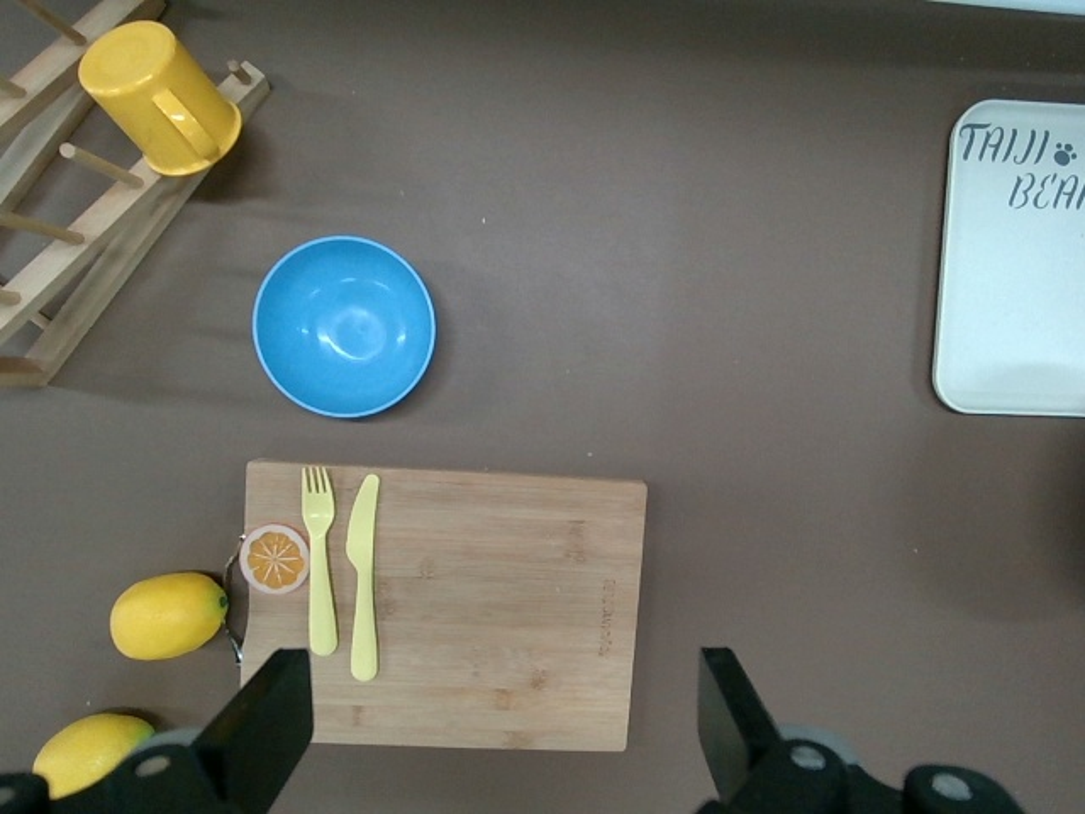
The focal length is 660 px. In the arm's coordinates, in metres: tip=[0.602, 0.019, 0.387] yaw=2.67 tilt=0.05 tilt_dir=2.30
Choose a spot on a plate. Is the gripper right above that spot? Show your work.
Plate: pixel (344, 323)
Going straight down, the gripper lands at: (514, 439)
Gap right in the image ≈ -0.134 m
Gap up in the image ≈ 0.099 m
Image right, in the arm's axes = (cos(yaw), sin(yaw)) = (cos(2.67), sin(2.67)) = (-0.891, 0.454)
Image up, in the arm's axes = (-sin(yaw), cos(yaw)) = (-0.454, -0.891)
Move = gap right × image right + gap up × image up = -0.134 × (-0.891, 0.454) + 0.099 × (-0.454, -0.891) = (0.074, -0.149) m
New position = tip + move = (0.602, 0.019) + (0.074, -0.149) = (0.676, -0.130) m
Length of the move = √(0.074² + (-0.149)²) = 0.166 m
Lined up (within 0.02 m)? 0.166 ≥ 0.02, so no
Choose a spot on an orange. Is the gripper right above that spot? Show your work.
Orange: pixel (273, 558)
Going straight down, the gripper lands at: (514, 439)
Gap right in the image ≈ -0.198 m
Gap up in the image ≈ -0.091 m
Image right, in the arm's axes = (cos(yaw), sin(yaw)) = (cos(2.67), sin(2.67)) = (-0.891, 0.454)
Image up, in the arm's axes = (-sin(yaw), cos(yaw)) = (-0.454, -0.891)
Move = gap right × image right + gap up × image up = -0.198 × (-0.891, 0.454) + (-0.091) × (-0.454, -0.891) = (0.218, -0.009) m
New position = tip + move = (0.602, 0.019) + (0.218, -0.009) = (0.820, 0.010) m
Length of the move = √(0.218² + (-0.009)²) = 0.218 m
Lined up (within 0.02 m)? 0.218 ≥ 0.02, so no
